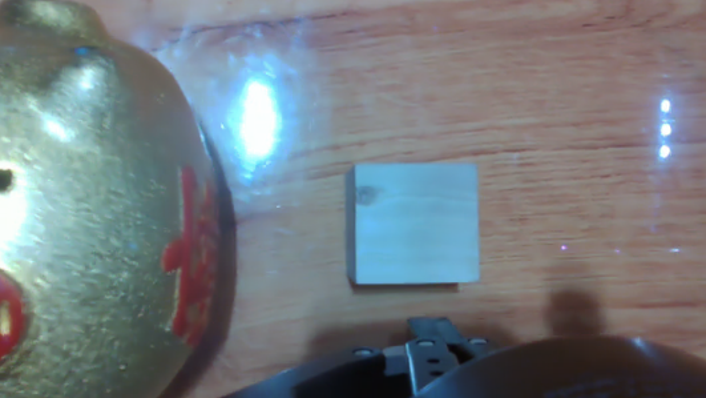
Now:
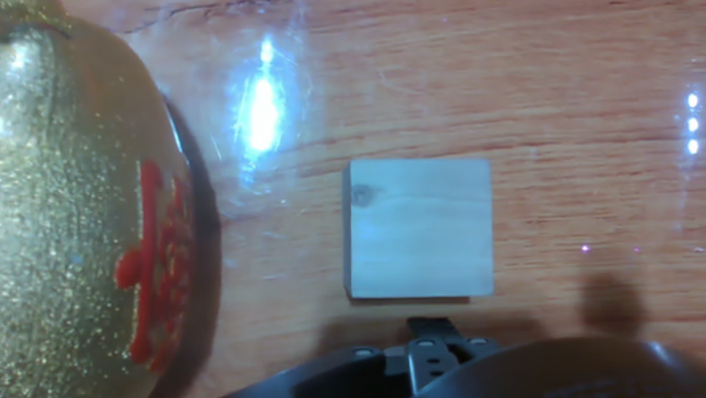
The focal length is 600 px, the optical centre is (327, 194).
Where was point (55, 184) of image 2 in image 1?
[115, 184]
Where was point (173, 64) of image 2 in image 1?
[195, 78]
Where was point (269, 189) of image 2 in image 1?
[280, 190]
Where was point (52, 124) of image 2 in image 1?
[113, 134]
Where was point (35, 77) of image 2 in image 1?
[101, 96]
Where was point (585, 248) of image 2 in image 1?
[561, 242]
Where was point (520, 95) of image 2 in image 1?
[504, 107]
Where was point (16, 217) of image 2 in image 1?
[85, 211]
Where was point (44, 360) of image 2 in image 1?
[104, 330]
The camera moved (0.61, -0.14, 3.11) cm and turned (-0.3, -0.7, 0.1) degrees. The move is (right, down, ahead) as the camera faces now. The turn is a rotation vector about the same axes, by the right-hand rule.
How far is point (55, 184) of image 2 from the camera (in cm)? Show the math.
In image 1: (115, 184)
Lens distortion: small
Without the rotation = (115, 184) rotated by (0.3, 0.7, -0.1) degrees = (123, 181)
Disparity in x = 123 − 55 = 68 px
Pixels from centre = 123 − 327 = -204 px
Depth = (focal length × move right − pixels from centre × move ahead) ÷ disparity = (600 × 0.61 − (-204) × 3.11) ÷ 68 = (366 − (-634.44)) ÷ 68 = 1000.44 ÷ 68 = 14.7 cm
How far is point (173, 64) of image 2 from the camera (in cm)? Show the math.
In image 1: (195, 78)
Lens distortion: small
Without the rotation = (195, 78) rotated by (0.3, 0.7, -0.1) degrees = (202, 75)
Disparity in x = 202 − 173 = 29 px
Pixels from centre = 202 − 327 = -125 px
Depth = (focal length × move right − pixels from centre × move ahead) ÷ disparity = (600 × 0.61 − (-125) × 3.11) ÷ 29 = (366 − (-388.75)) ÷ 29 = 754.75 ÷ 29 = 26.0 cm
